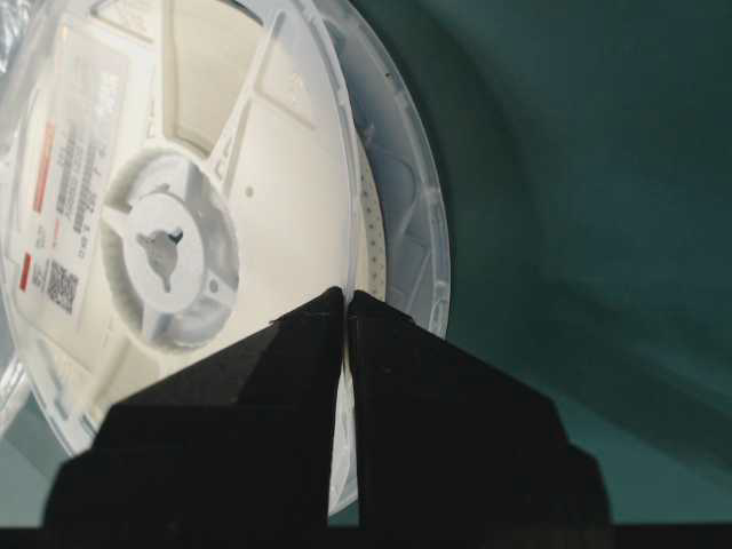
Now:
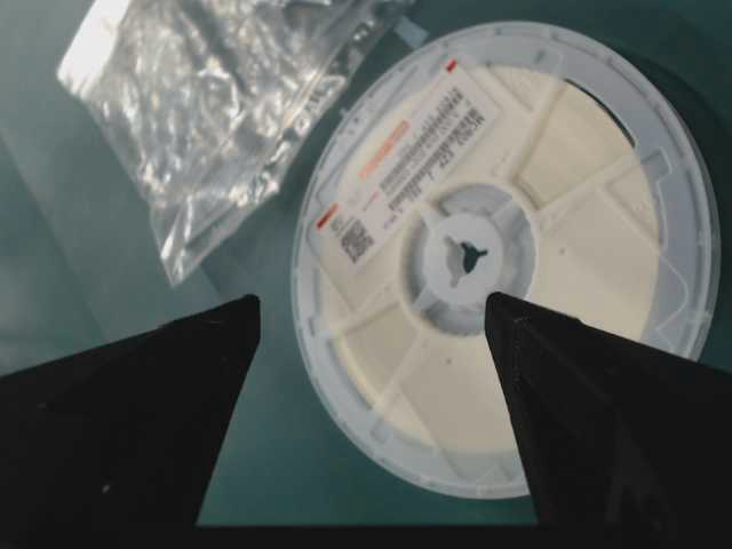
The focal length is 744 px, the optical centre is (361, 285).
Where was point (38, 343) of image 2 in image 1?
out of view
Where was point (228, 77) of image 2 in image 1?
out of view
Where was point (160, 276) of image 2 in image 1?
out of view
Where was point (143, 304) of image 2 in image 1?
out of view
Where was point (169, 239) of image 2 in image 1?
out of view
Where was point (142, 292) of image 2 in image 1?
out of view
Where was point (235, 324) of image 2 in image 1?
on the gripper
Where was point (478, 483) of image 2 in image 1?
out of view
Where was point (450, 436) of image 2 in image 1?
out of view
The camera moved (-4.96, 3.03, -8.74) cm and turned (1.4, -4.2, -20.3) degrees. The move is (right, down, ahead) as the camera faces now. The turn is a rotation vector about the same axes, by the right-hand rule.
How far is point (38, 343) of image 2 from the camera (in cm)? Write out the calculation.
Match in image 1: out of view, so can't triangulate
Estimated depth: about 49.7 cm
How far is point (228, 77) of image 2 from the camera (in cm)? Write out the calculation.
Match in image 1: out of view, so can't triangulate
Estimated depth: about 38.4 cm
